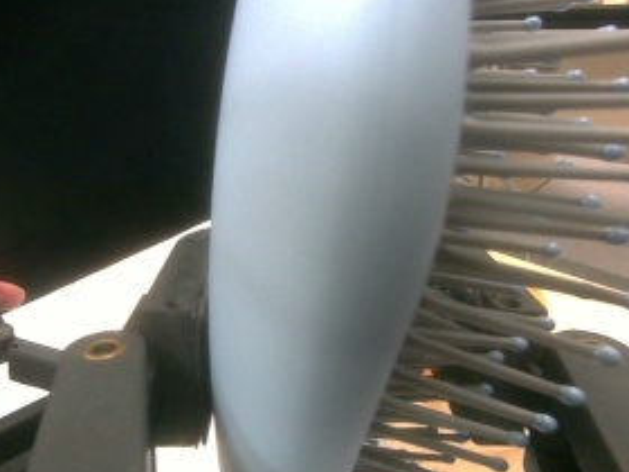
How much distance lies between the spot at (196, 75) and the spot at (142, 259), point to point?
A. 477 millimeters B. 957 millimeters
B
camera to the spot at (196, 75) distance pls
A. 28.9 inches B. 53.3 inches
B
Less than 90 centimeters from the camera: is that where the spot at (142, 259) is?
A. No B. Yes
B
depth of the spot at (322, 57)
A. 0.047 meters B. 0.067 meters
A
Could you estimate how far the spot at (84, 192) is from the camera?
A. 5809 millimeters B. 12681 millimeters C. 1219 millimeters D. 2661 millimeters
C
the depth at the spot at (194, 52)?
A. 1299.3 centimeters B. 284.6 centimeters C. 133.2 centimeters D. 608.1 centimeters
C
